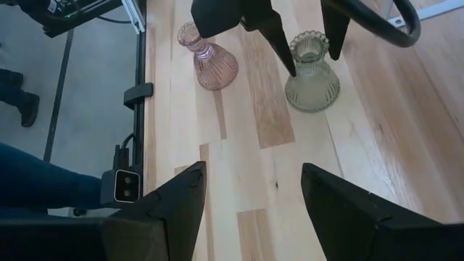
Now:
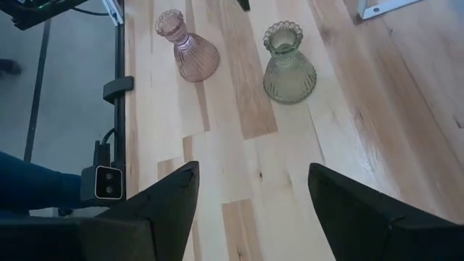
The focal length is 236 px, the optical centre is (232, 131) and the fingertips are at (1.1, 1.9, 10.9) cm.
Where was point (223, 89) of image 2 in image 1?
[241, 98]
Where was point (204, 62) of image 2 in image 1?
[222, 71]
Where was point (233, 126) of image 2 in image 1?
[250, 135]
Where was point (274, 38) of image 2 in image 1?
[300, 47]
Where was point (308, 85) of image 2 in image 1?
[331, 93]
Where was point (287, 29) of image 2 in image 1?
[313, 38]
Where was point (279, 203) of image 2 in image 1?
[295, 214]
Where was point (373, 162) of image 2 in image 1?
[393, 175]
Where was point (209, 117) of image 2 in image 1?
[227, 125]
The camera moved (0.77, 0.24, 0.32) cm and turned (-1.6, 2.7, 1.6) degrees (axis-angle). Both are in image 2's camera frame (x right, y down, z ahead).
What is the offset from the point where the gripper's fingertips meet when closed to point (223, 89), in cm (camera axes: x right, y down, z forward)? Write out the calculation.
Same point in image 1: (241, 98)
Lens distortion: small
With the camera's turn undone = (241, 98) rotated by (1.6, -2.7, -1.6) degrees = (229, 91)
Disparity in x = 229 - 223 = 6 px, too small to triangulate
Depth by eye: about 33.9 cm
Right of the camera = (x - centre x) * depth / focal length = (223 - 232) * 33.9 / 236 = -1.3 cm
Down from the camera = (y - centre y) * depth / focal length = (89 - 131) * 33.9 / 236 = -6.0 cm
From the fingertips = (right, down, depth) - fingertips = (-1.3, -6.0, 33.9) - (1.1, 1.9, 10.9) = (-2.4, -7.9, 23.0) cm
Between the fingers? no
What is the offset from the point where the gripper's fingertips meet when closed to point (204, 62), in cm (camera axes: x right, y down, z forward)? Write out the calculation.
Same point in image 1: (222, 71)
Lens distortion: small
With the camera's turn undone = (222, 71) rotated by (1.6, -2.7, -1.6) degrees = (209, 64)
Disparity in x = 209 - 204 = 5 px, too small to triangulate
Depth by eye: about 34.5 cm
Right of the camera = (x - centre x) * depth / focal length = (204 - 232) * 34.5 / 236 = -4.1 cm
Down from the camera = (y - centre y) * depth / focal length = (62 - 131) * 34.5 / 236 = -10.1 cm
From the fingertips = (right, down, depth) - fingertips = (-4.1, -10.1, 34.5) - (1.1, 1.9, 10.9) = (-5.2, -12.0, 23.6) cm
Between the fingers? no
